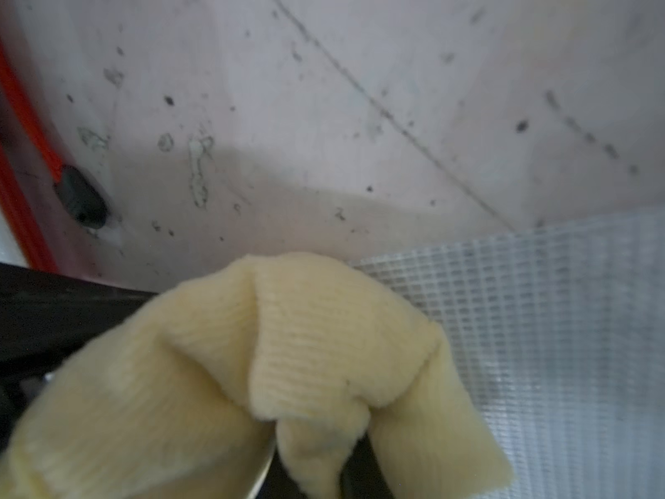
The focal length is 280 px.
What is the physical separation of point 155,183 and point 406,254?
80 millimetres

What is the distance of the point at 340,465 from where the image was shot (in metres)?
0.063

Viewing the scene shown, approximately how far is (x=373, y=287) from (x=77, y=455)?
2.75 inches

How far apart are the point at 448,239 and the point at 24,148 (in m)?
0.149

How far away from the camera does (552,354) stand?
0.075 metres

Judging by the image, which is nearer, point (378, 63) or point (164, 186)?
point (378, 63)

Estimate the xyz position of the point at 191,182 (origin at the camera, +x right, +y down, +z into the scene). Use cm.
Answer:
(-4.3, -1.9, 8.2)

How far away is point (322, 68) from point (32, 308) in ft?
0.296

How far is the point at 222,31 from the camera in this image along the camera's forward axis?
0.199 ft

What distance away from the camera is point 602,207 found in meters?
0.057

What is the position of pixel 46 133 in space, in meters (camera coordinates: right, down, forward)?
(-0.099, -0.037, 0.090)

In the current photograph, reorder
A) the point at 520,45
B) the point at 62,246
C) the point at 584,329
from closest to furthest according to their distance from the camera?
the point at 520,45 < the point at 584,329 < the point at 62,246

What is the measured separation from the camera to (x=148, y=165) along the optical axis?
84 mm

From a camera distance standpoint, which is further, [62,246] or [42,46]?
[62,246]

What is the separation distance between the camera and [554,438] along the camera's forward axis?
0.088 meters

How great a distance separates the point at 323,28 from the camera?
56mm

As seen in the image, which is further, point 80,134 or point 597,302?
point 80,134

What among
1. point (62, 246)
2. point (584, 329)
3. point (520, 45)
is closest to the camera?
point (520, 45)

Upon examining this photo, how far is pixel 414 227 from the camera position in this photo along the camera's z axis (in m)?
0.070

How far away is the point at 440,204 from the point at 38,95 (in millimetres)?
126

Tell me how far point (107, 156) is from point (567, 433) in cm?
16.3

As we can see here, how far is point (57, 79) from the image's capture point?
79 millimetres

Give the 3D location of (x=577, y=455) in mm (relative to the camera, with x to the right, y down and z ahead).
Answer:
(73, 57, 88)
